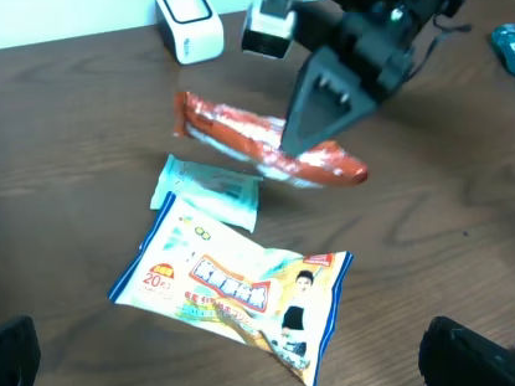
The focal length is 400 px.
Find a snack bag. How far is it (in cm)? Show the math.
Location: (252, 293)
Endpoints: (145, 239), (334, 322)
Apparent size = sqrt((334 - 145)^2 + (322 - 239)^2) = 206 px
True size: about 21.4 cm
Depth = focal length * true size / apparent size = 400 * 21.4 / 206 = 41.6 cm
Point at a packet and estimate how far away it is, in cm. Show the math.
Location: (221, 190)
Endpoints: (159, 181), (257, 203)
Apparent size = sqrt((257 - 159)^2 + (203 - 181)^2) = 100 px
True size: about 12.8 cm
Depth = focal length * true size / apparent size = 400 * 12.8 / 100 = 51.2 cm
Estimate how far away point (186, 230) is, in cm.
43.1
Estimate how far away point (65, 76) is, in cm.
65.0
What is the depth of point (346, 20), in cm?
28.9
